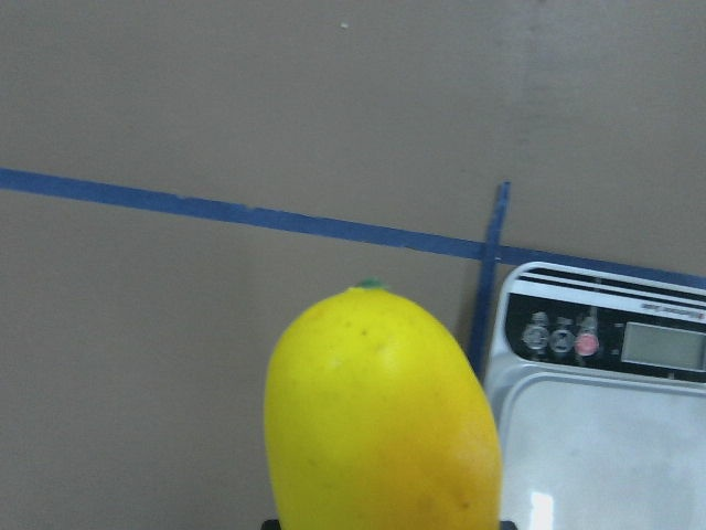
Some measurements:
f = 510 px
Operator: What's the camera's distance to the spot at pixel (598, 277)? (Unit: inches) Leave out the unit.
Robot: 10.6
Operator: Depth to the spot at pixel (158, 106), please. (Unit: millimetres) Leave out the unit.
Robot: 251
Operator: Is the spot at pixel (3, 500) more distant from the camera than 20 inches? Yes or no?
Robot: no
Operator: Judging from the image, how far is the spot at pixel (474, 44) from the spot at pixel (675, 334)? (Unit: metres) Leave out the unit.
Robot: 0.191
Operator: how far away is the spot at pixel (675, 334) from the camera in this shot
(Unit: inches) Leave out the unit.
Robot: 10.9
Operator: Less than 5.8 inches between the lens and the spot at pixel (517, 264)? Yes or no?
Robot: no
